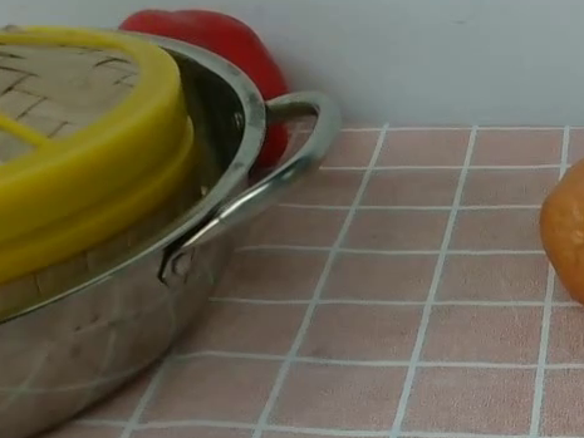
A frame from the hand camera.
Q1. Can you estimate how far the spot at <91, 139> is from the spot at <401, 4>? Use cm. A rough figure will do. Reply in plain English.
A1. Going straight from the spot at <401, 4> to the spot at <91, 139> covers 23 cm.

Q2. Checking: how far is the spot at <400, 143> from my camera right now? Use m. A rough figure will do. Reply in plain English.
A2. The spot at <400, 143> has a depth from the camera of 0.54 m.

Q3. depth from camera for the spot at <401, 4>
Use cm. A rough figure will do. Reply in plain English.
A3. Relative to the camera, the spot at <401, 4> sits at a depth of 53 cm.

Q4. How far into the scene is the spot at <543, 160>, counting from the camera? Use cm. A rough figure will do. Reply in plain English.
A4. The depth of the spot at <543, 160> is 51 cm.

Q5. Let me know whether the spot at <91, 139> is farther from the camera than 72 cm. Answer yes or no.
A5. No.

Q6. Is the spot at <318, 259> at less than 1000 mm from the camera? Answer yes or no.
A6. Yes.

